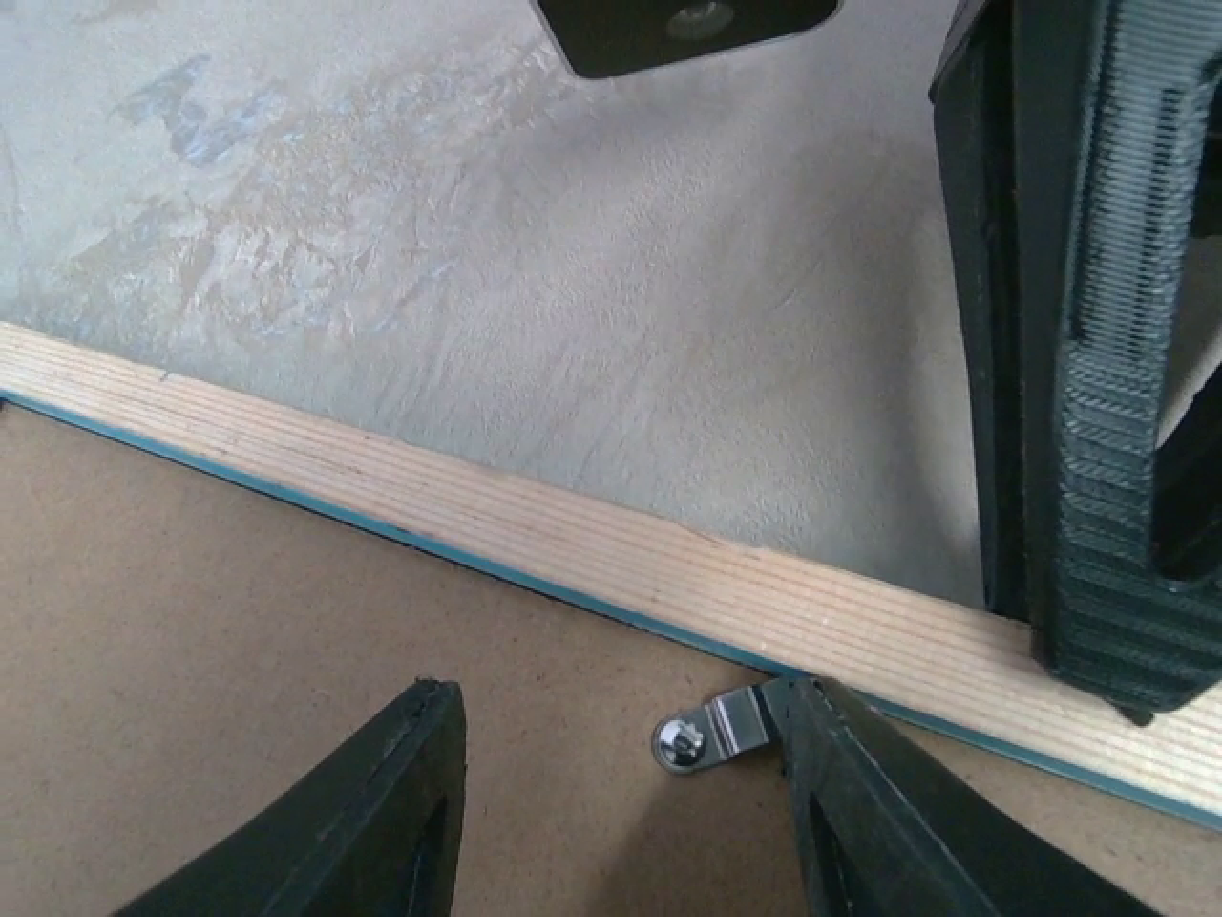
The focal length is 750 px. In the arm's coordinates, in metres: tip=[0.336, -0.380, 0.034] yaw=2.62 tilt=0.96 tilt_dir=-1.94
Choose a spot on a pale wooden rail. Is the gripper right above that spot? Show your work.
Pale wooden rail: pixel (573, 545)
Spot straight below the gripper: (645, 741)
Error right in the picture ≈ -0.009 m
Error up in the picture ≈ 0.028 m
Picture right, in the arm's axes = (cos(yaw), sin(yaw)) = (cos(2.62), sin(2.62)) = (-0.867, 0.498)
Picture up, in the arm's axes = (-sin(yaw), cos(yaw)) = (-0.498, -0.867)
Move = error right * picture right + error up * picture up = -0.009 * (-0.867, 0.498) + 0.028 * (-0.498, -0.867) = (-0.006, -0.029) m
Target = tip + move = (0.336, -0.380) + (-0.006, -0.029) = (0.330, -0.409) m
Length of the move = sqrt((-0.006)^2 + (-0.029)^2) = 0.030 m
Lined up (within 0.02 m)? 0.030 >= 0.02, so no
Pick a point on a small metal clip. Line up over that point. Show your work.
Small metal clip: pixel (711, 734)
Spot straight below the gripper: (645, 741)
Error right in the picture ≈ 0.010 m
Error up in the picture ≈ 0.001 m
Picture right, in the arm's axes = (cos(yaw), sin(yaw)) = (cos(2.62), sin(2.62)) = (-0.867, 0.498)
Picture up, in the arm's axes = (-sin(yaw), cos(yaw)) = (-0.498, -0.867)
Move = error right * picture right + error up * picture up = 0.010 * (-0.867, 0.498) + 0.001 * (-0.498, -0.867) = (-0.009, 0.004) m
Target = tip + move = (0.336, -0.380) + (-0.009, 0.004) = (0.327, -0.376) m
Length of the move = sqrt((-0.009)^2 + 0.004^2) = 0.010 m
Lined up before moving (within 0.02 m)? 0.010 < 0.02, so yes
